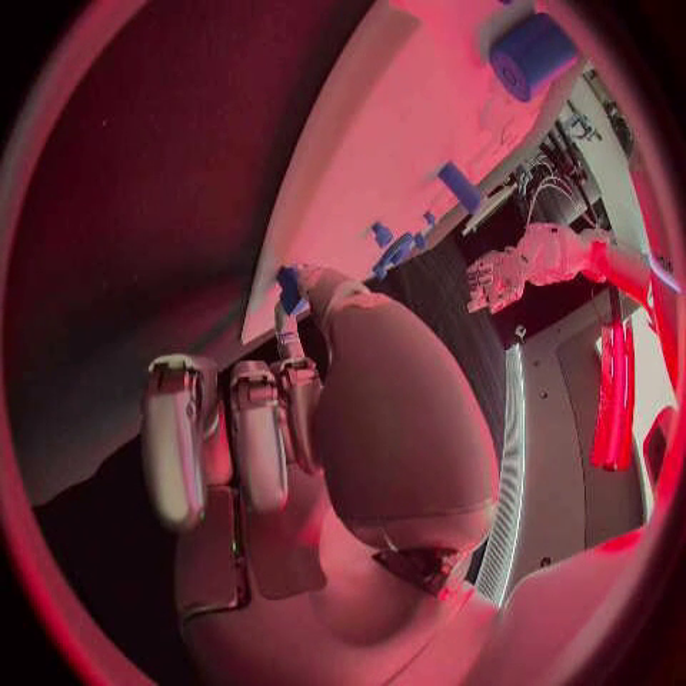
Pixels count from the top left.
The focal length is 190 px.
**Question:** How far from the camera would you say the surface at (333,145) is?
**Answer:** roughly 5.7cm

